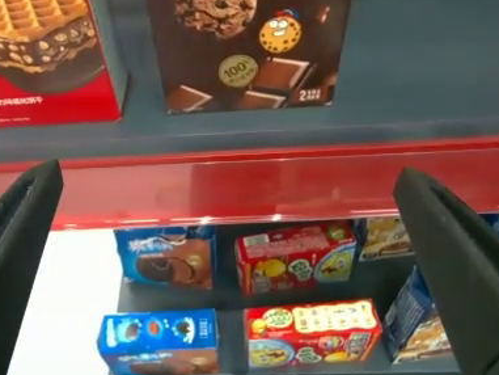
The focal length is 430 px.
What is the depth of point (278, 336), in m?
0.465
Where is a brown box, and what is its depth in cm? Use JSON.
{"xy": [248, 16], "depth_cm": 19.6}
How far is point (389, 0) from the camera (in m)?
0.297
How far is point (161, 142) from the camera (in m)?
0.235
